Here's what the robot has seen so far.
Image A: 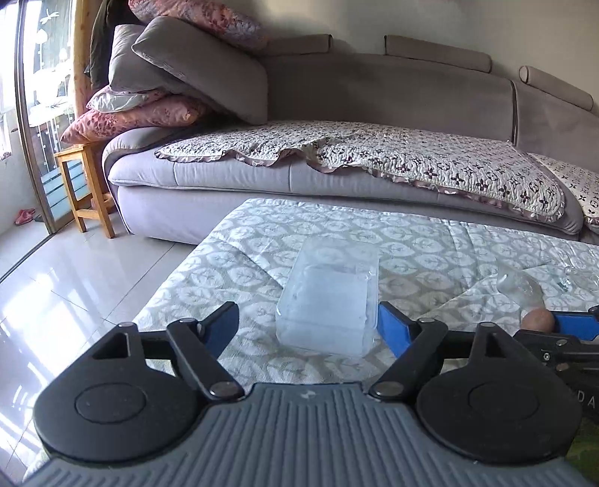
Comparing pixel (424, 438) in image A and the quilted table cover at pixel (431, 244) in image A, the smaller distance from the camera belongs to pixel (424, 438) in image A.
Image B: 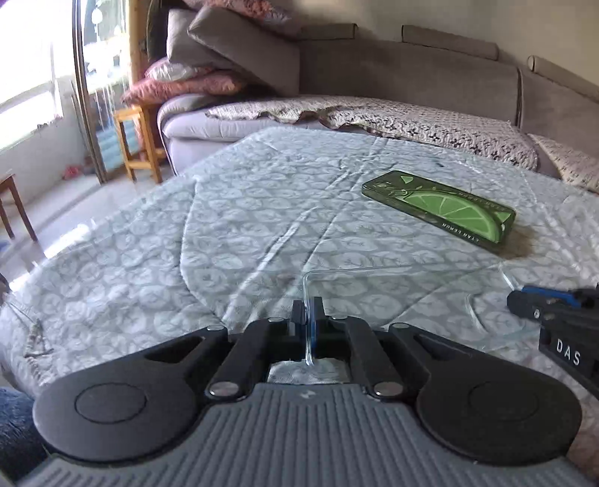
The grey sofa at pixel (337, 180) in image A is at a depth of 56.6 centimeters.
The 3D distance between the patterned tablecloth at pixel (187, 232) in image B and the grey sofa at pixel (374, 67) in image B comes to 115.0 centimeters.
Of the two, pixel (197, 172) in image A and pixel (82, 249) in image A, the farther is pixel (82, 249) in image A.
